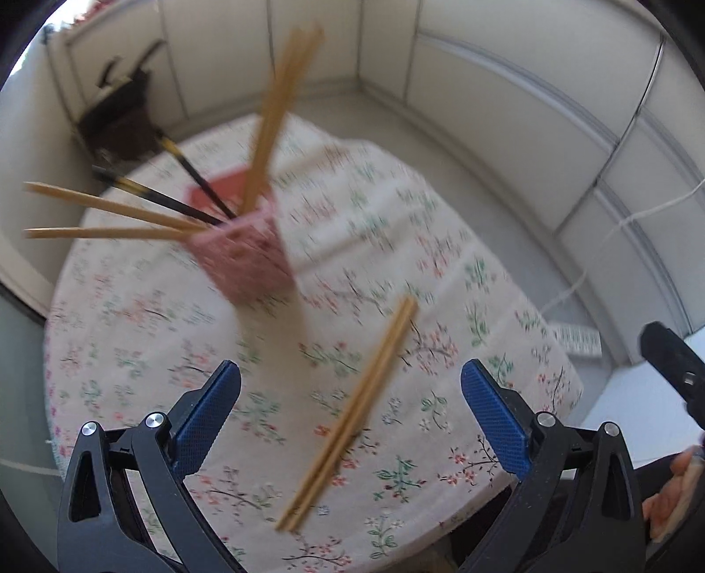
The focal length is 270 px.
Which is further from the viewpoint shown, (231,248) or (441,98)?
(441,98)

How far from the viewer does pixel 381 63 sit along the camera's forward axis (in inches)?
32.88

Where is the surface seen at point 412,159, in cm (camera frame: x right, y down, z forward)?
(19.8, -42.3, 80.8)

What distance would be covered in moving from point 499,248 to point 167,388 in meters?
0.746

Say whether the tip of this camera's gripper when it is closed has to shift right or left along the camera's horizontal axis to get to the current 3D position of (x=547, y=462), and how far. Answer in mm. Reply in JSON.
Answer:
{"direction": "right", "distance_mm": 51}

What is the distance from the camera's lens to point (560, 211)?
518 millimetres

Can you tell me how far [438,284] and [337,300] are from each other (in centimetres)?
10.3

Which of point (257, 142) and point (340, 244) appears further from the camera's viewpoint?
point (340, 244)

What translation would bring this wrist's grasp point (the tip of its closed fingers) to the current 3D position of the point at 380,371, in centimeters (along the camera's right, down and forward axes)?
(2.4, 3.5, 9.1)

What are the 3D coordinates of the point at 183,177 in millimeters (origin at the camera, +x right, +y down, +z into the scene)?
(-261, -171, 336)

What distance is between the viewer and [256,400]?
0.207 meters

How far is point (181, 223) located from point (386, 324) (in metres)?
0.190

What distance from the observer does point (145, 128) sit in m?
0.618

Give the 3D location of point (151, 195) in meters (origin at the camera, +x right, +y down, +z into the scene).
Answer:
(-0.141, -0.065, 0.144)

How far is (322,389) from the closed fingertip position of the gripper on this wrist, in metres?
0.101

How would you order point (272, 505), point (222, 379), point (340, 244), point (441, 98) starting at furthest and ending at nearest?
1. point (441, 98)
2. point (340, 244)
3. point (272, 505)
4. point (222, 379)

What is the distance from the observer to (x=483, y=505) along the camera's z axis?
16.8cm

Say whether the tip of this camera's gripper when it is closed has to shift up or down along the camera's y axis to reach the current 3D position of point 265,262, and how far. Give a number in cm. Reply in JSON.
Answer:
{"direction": "up", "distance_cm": 5.6}

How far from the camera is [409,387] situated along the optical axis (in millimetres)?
219

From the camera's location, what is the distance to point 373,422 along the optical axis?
0.666 feet

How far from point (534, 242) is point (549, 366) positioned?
595 millimetres

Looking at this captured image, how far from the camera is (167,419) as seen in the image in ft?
0.202

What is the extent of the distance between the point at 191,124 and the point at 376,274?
1169 millimetres

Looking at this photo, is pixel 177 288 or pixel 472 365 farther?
pixel 177 288

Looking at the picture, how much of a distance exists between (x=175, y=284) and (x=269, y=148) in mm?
188

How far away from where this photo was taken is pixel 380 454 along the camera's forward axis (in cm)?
18.9

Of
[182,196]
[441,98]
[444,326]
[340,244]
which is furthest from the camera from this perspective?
[441,98]
